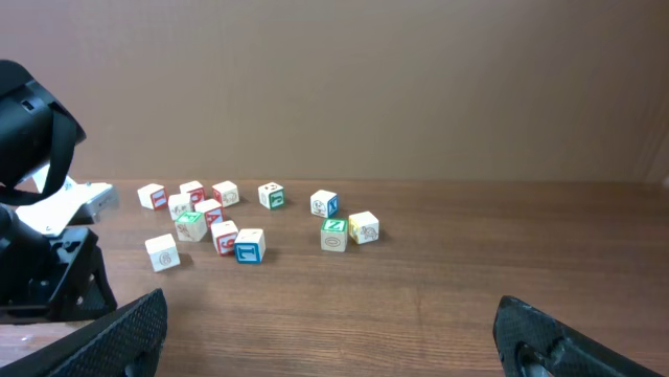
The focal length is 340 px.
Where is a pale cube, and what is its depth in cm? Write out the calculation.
Location: (161, 246)
Opposite edges: (158, 237), (167, 267)
Size in pixels = √((167 − 158)² + (267 − 237)²) = 31 px
Physical size ≈ 3.8 cm
Depth = focal length × physical size / size in pixels = 340 × 3.8 / 31 = 41.7 cm
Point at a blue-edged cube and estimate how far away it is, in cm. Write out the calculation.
Location: (249, 242)
Opposite edges: (249, 229), (249, 263)
Size in pixels = 263 − 229 = 34 px
Physical size ≈ 4.1 cm
Depth = focal length × physical size / size in pixels = 340 × 4.1 / 34 = 41.0 cm
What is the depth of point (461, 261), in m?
0.41
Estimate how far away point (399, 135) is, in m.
0.60
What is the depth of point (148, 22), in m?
0.54
